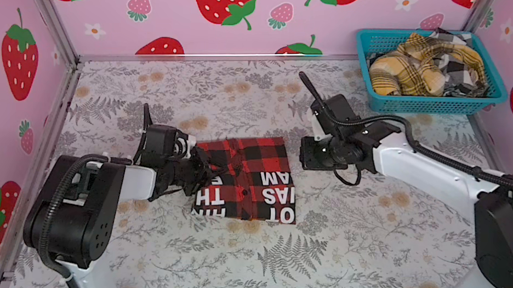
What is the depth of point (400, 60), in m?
1.06
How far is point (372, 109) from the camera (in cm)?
109.9
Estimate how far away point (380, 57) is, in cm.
110.4
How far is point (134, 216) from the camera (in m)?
0.92
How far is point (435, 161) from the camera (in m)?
0.56
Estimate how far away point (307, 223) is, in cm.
90.6
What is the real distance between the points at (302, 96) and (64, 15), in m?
0.71
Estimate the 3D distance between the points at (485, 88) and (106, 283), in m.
1.01
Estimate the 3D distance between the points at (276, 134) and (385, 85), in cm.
30.6
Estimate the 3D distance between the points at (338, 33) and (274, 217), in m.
0.59
